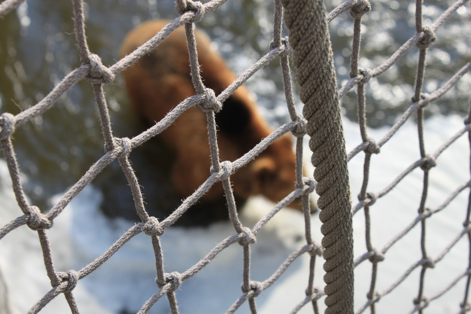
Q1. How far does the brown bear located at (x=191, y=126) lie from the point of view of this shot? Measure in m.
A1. 3.11

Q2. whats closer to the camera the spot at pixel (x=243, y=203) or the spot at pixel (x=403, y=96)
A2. spot at pixel (x=243, y=203)

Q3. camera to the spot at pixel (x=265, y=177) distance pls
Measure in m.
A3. 2.90

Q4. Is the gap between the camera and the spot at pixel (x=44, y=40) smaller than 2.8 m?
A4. No.

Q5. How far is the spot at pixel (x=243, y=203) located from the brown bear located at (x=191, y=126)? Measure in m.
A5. 0.59

